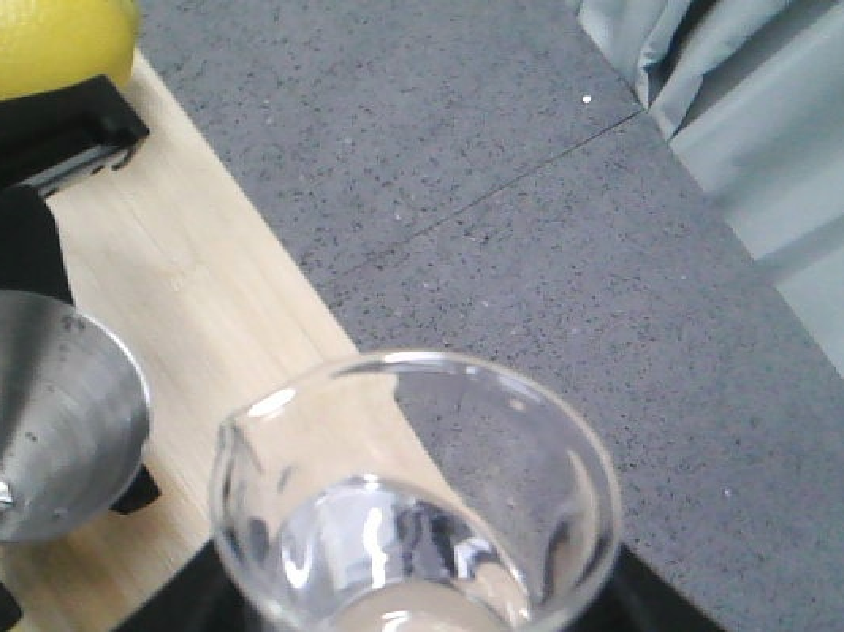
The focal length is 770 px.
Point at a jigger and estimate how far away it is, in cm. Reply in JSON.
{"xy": [18, 415], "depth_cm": 14.7}
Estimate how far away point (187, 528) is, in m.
0.271
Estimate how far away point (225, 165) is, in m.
0.355
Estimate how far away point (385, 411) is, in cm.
10.8
